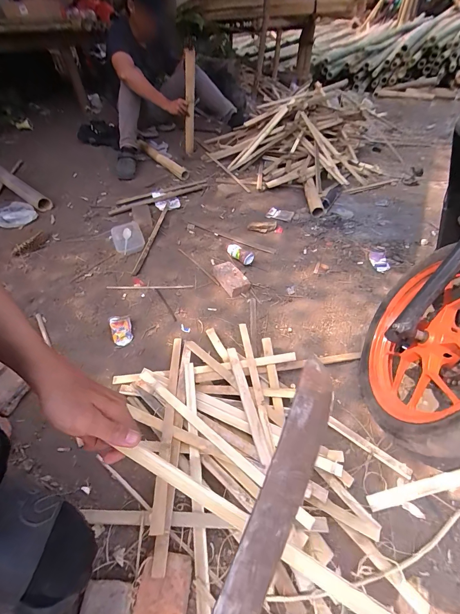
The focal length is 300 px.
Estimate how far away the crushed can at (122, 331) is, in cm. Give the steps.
Opposite edges: (120, 317), (120, 347)
True span: about 9.7 cm
Apparent span = 347 - 317 = 30 px
Depth = focal length * true span / apparent span = 300 * 9.7 / 30 = 97.0 cm
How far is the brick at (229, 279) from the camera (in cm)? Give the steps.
Opposite edges: (219, 263), (242, 293)
True span: about 14.1 cm
Apparent span = sqrt((242 - 219)^2 + (293 - 263)^2) = 38 px
Depth = focal length * true span / apparent span = 300 * 14.1 / 38 = 111.3 cm
